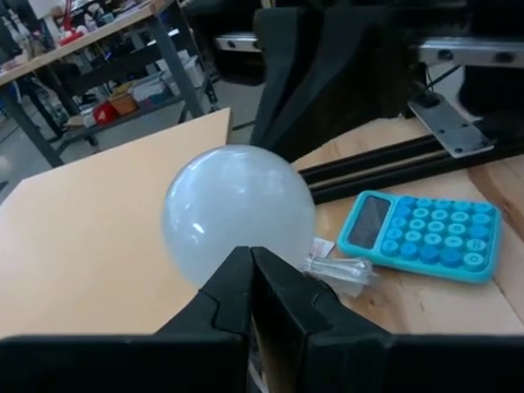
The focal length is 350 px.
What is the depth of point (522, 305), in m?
0.318
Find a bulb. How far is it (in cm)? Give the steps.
Location: (240, 225)
Edge pixels: (162, 225), (311, 197)
Apparent size = √((311 - 162)² + (225 - 197)²) = 152 px
True size ≈ 5.5 cm
Distance = focal length × true size / apparent size = 350 × 5.5 / 152 = 12.7 cm
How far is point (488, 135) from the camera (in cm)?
46.7
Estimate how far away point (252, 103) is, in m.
2.844
